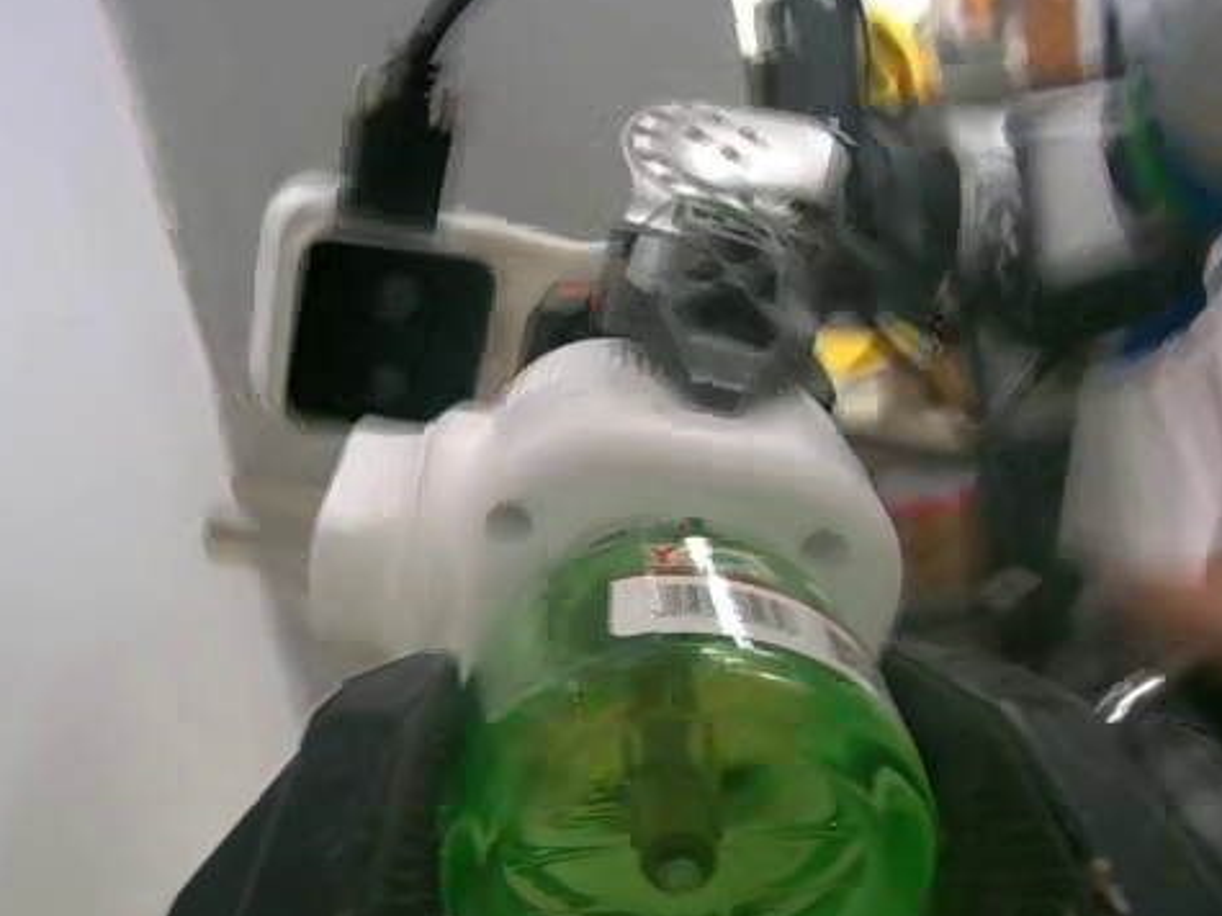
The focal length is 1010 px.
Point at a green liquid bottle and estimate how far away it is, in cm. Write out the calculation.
Location: (695, 829)
Opposite edges: (466, 748), (935, 831)
Size in the image = √((935 - 466)² + (831 - 748)²) = 476 px
True size ≈ 3.9 cm
Depth = focal length · true size / size in the image = 1010 · 3.9 / 476 = 8.3 cm
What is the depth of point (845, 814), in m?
0.080
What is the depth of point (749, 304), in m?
0.118
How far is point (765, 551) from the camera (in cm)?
10.4
